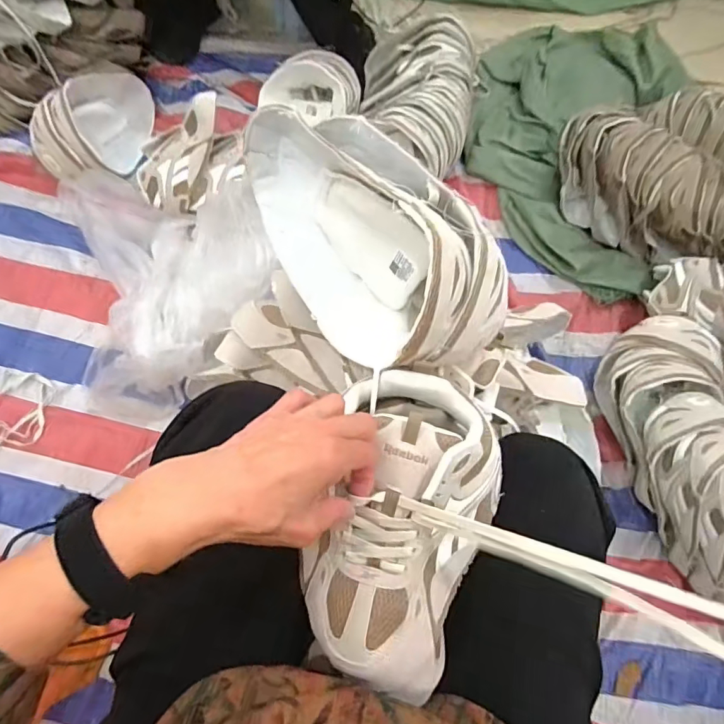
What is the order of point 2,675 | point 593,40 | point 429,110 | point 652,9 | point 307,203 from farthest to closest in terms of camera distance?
point 652,9, point 593,40, point 429,110, point 307,203, point 2,675

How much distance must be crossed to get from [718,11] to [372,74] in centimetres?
101.7

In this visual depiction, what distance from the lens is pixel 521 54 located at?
1.121 meters

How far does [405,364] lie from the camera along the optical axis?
0.378m

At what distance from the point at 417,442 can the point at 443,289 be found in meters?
0.117

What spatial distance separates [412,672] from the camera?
1.198ft

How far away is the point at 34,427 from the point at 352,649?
2.369 ft

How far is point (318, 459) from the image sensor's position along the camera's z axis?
300 millimetres

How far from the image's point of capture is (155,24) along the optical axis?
107.8 centimetres

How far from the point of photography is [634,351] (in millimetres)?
798

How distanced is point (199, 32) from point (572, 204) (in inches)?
37.51

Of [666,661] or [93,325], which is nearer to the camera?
[666,661]

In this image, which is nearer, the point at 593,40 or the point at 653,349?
the point at 653,349

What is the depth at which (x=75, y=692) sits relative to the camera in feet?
2.181

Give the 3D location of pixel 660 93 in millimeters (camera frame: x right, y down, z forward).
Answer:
(653, -588, 1062)

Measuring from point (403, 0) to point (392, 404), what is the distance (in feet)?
4.081

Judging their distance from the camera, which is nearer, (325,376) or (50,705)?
(325,376)

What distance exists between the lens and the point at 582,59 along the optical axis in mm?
1083

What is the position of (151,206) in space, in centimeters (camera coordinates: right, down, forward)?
(-40.0, -29.6, 92.5)

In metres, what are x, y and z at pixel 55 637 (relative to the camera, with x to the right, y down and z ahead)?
(-0.152, 0.137, 0.241)

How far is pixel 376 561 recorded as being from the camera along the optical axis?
367mm

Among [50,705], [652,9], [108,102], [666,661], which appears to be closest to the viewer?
[50,705]

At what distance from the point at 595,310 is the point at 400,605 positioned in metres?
0.760
